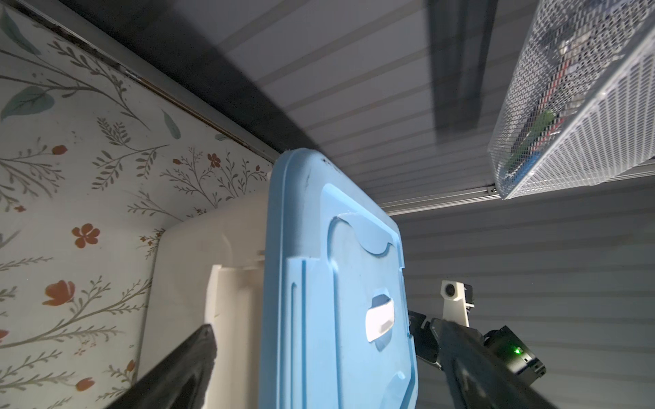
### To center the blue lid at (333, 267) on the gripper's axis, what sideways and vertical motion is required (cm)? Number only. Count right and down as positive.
0.5, 2.2

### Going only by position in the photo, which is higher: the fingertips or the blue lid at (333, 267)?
The blue lid at (333, 267)

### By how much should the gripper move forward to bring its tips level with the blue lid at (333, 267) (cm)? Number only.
6.5

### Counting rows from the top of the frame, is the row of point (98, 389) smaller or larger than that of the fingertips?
Larger

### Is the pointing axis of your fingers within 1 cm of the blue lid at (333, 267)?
No

